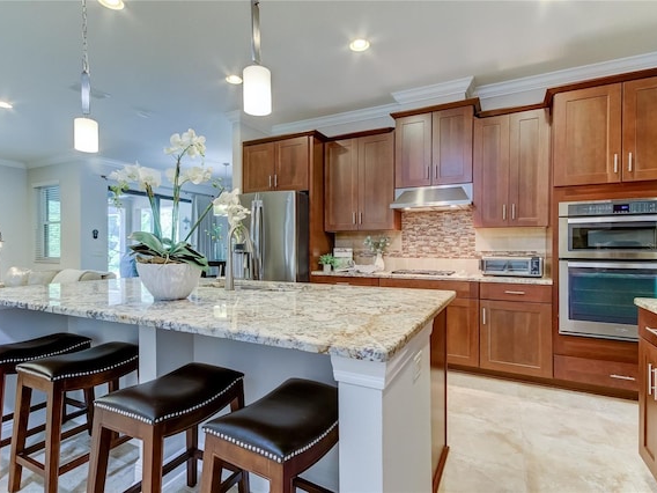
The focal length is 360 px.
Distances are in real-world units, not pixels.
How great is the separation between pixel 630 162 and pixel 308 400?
9.52 ft

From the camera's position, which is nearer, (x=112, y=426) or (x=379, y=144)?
(x=112, y=426)

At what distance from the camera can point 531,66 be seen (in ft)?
10.3

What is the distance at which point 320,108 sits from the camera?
406cm

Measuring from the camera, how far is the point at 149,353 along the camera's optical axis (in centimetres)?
153

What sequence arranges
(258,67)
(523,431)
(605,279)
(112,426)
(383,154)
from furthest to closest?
1. (383,154)
2. (605,279)
3. (523,431)
4. (258,67)
5. (112,426)

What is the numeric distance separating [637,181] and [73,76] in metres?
4.69

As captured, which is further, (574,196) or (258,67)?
(574,196)

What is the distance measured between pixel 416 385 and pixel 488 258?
2336 mm

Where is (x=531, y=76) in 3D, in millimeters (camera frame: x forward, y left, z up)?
(3326, -1821, 1524)

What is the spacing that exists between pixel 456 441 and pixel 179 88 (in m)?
3.71

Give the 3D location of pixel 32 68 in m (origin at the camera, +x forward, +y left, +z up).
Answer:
(3.07, 2.55, 1.53)

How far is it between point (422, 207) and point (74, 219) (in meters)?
5.67

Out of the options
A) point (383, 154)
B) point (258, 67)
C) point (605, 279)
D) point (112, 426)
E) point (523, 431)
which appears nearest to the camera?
point (112, 426)

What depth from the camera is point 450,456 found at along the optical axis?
6.61 ft

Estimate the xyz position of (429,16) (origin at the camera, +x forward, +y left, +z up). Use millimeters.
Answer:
(2434, -669, 1523)

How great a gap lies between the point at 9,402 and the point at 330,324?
2.23m

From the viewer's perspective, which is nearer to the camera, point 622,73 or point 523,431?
point 523,431

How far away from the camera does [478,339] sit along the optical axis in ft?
10.3

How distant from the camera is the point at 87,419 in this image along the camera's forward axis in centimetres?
207

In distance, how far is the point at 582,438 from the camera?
2221mm

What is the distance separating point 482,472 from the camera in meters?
1.88

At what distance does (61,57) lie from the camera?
2877 mm
